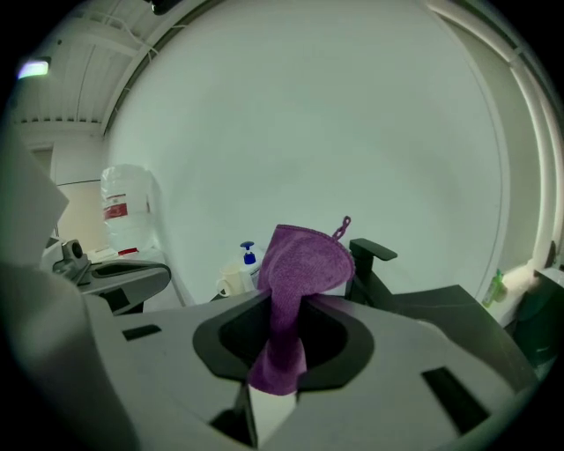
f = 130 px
<question>The cloth at (296, 269) is how far from the camera? I need it in millimetres. Digits only.</question>
<answer>98</answer>
<question>Compare the spot at (273, 324) with the spot at (268, 203): which one is closer to the camera?</question>
<answer>spot at (273, 324)</answer>
<question>camera to the spot at (302, 139) distance pls
I need it in millimetres. Digits only.</question>
<answer>288</answer>
<question>What's the distance from my viewpoint to the dispenser at (248, 256)? I need it in millimetres. Digits only.</question>
<answer>344</answer>
<question>Depth of the spot at (177, 296) from the viewer? I need it in millimetres. Digits only.</question>
<answer>623</answer>
<question>The spot at (212, 215) — depth? I need it in millimetres. Digits only.</question>
<answer>425</answer>
